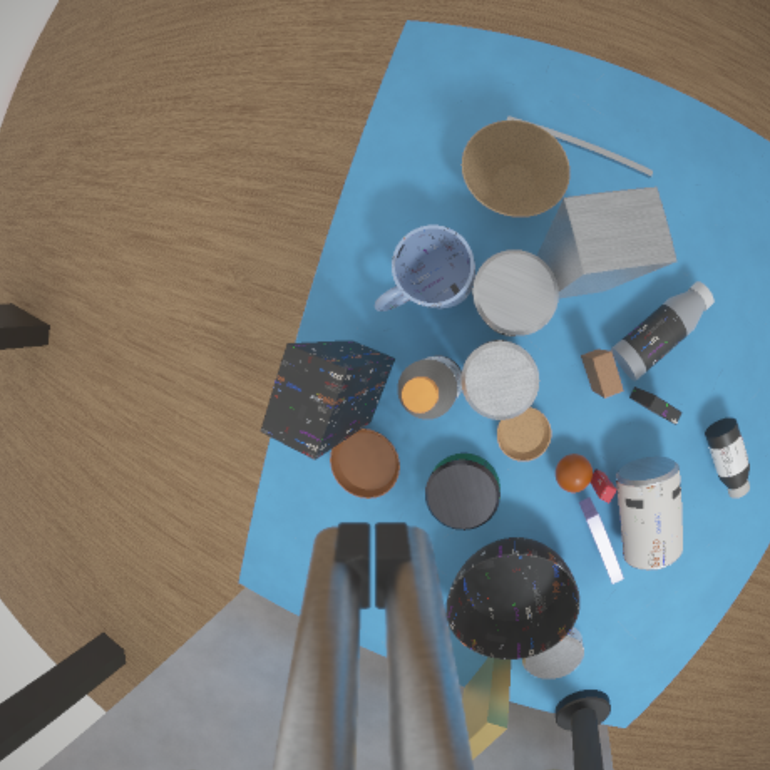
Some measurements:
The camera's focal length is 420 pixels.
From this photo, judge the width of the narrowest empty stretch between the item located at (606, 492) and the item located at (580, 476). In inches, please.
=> 0.3 inches.
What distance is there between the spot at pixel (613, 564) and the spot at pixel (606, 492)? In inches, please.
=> 3.7 inches.
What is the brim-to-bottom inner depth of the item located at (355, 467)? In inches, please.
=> 0.5 inches.
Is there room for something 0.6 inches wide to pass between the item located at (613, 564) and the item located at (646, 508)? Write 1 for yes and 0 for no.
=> 0
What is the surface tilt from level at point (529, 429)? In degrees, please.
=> 0°.
